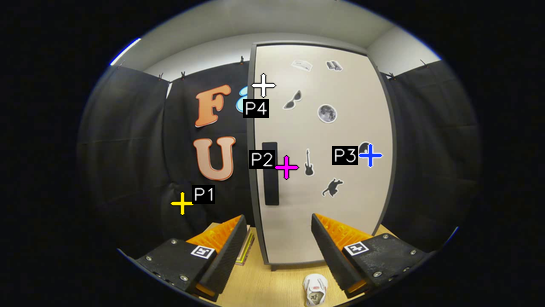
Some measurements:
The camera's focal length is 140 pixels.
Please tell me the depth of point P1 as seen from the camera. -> about 81.8 cm
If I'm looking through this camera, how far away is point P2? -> about 28.9 cm
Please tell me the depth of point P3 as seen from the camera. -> about 26.9 cm
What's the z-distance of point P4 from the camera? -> about 27.1 cm
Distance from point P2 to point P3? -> about 19.8 cm
